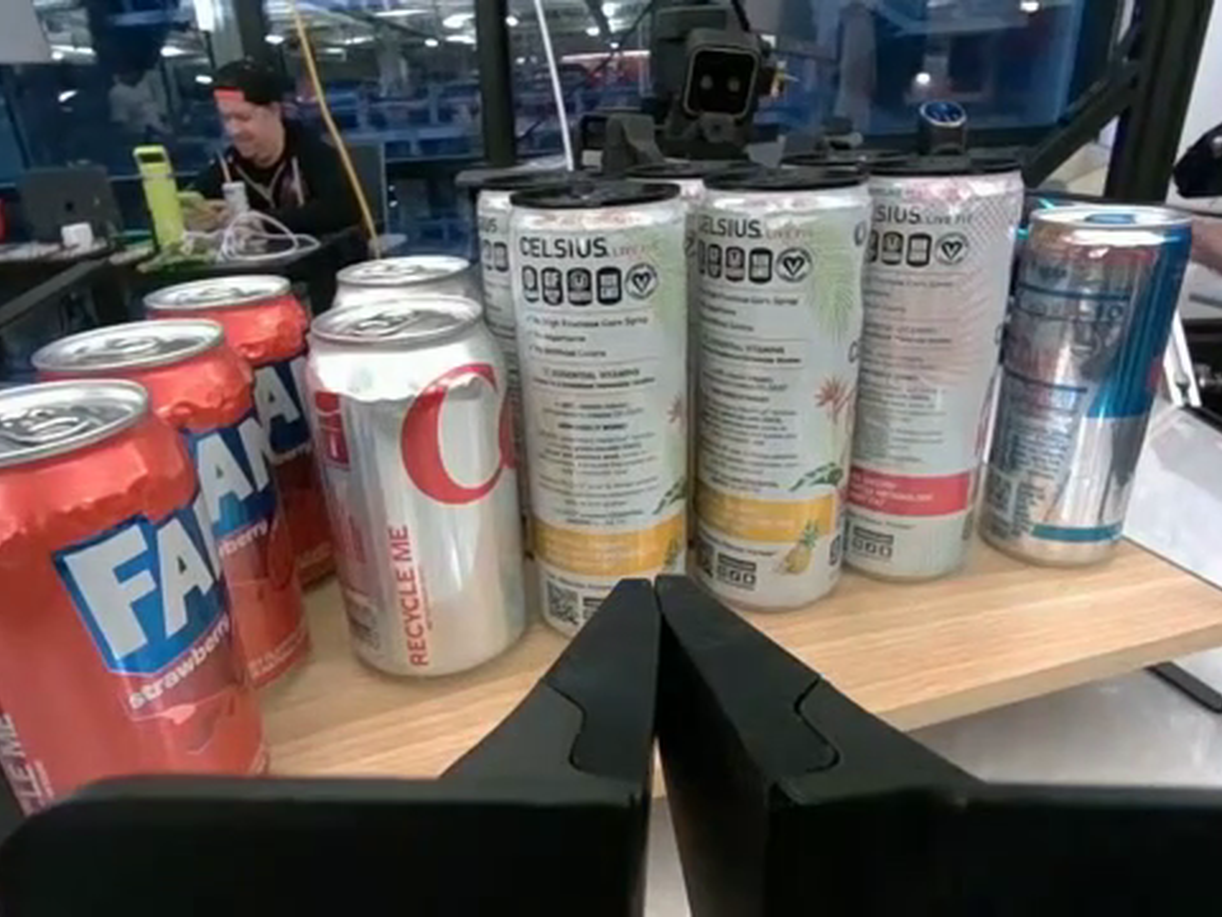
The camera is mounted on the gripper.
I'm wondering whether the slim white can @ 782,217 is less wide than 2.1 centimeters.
no
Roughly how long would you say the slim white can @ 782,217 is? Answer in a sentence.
That's around 15.4 centimeters.
